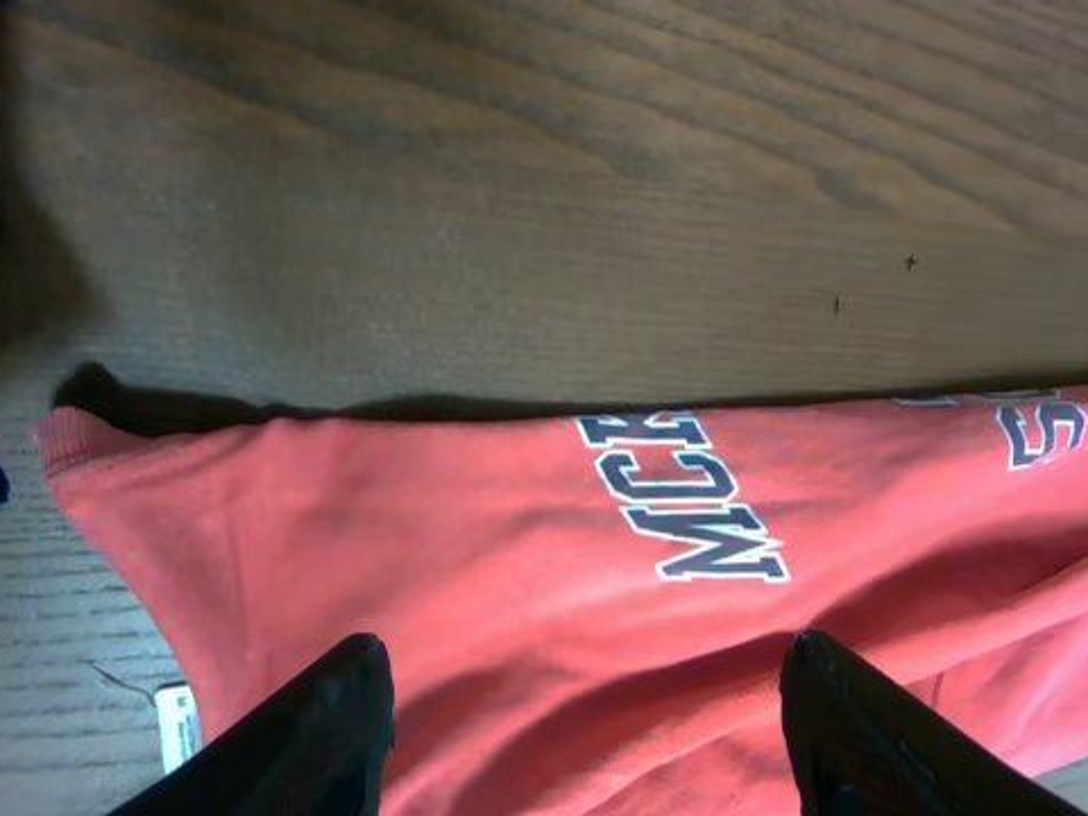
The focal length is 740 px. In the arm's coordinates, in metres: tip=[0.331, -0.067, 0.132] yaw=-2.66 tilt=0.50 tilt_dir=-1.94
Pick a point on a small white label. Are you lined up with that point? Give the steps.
Small white label: pixel (175, 726)
Going straight down, the gripper lands at: (412, 469)
Error right in the image ≈ -0.067 m
Error up in the image ≈ -0.074 m
Image right, in the arm's axes = (cos(yaw), sin(yaw)) = (cos(-2.66), sin(-2.66)) = (-0.886, -0.463)
Image up, in the arm's axes = (-sin(yaw), cos(yaw)) = (0.463, -0.886)
Move = error right × image right + error up × image up = -0.067 × (-0.886, -0.463) + (-0.074) × (0.463, -0.886) = (0.025, 0.097) m
Target = tip + move = (0.331, -0.067) + (0.025, 0.097) = (0.356, 0.030) m
Length of the move = √(0.025² + 0.097²) = 0.100 m
Lined up (within 0.02 m)? 0.100 ≥ 0.02, so no
